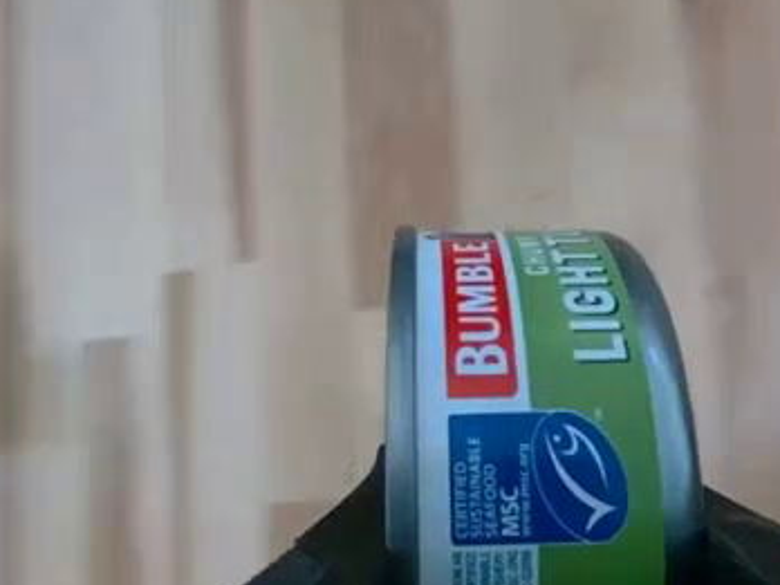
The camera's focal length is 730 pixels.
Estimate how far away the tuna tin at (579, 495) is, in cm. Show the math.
Real span ≈ 3.4 cm
Edge pixels: (388, 495), (700, 495)
Span in pixels = 700 - 388 = 312 px
Distance from the camera = focal length * real span / span in pixels = 730 * 3.4 / 312 = 8.0 cm
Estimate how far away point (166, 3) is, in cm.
33.0
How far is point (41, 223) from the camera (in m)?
0.34
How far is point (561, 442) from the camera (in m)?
0.08
